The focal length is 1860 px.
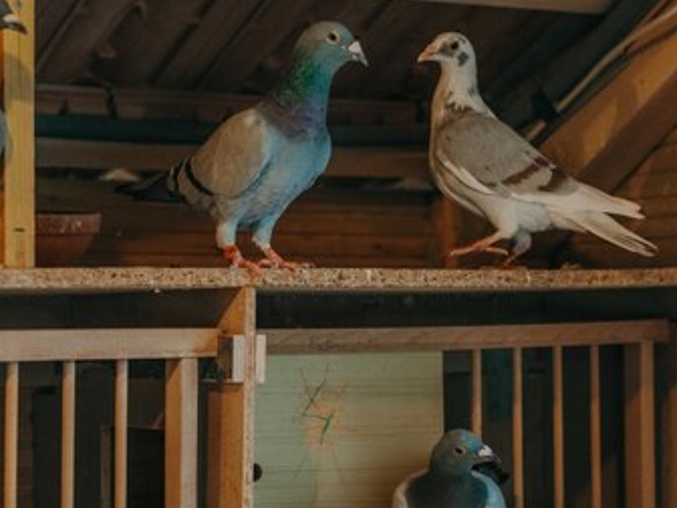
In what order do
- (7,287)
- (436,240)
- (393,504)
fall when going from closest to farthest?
(7,287) < (393,504) < (436,240)

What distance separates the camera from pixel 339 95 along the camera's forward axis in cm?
411

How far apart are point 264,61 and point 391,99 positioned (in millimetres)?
405

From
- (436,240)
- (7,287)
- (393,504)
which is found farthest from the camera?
(436,240)

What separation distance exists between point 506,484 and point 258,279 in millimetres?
1206

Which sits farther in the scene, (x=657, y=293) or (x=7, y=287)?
(x=657, y=293)

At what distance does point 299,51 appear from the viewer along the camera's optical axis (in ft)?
10.4

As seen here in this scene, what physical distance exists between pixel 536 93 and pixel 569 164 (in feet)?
0.62

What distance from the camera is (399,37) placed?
13.0ft

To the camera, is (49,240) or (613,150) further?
(613,150)

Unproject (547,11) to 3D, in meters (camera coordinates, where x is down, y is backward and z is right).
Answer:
(-0.51, -3.95, 0.44)

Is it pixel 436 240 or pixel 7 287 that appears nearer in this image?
pixel 7 287

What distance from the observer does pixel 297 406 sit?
3356 mm

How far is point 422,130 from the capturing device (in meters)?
4.15

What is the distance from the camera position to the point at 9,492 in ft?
9.41

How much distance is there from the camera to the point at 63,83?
3749 mm

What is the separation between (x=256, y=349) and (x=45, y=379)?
0.74 meters

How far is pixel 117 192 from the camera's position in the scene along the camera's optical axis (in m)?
3.80

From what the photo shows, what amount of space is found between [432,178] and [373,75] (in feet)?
1.04

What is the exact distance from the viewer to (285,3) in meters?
3.72

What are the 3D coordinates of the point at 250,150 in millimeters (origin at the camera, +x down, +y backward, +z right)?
(-174, -3125, -147)

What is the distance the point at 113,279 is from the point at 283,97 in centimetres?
49

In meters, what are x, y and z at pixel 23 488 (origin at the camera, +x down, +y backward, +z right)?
(0.47, -3.72, -0.63)
